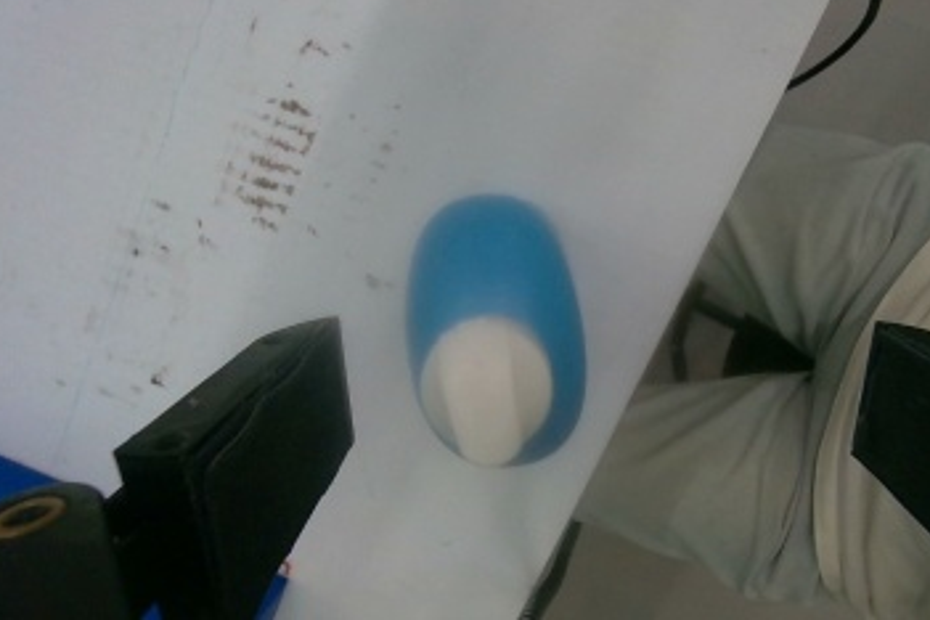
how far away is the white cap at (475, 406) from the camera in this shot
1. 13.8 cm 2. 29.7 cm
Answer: 1. 13.8 cm
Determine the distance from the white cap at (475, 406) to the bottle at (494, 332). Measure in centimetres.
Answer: 1.9 cm
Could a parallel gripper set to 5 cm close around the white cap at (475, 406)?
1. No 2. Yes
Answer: 2. Yes
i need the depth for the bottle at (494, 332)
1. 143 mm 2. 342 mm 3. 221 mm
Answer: 1. 143 mm
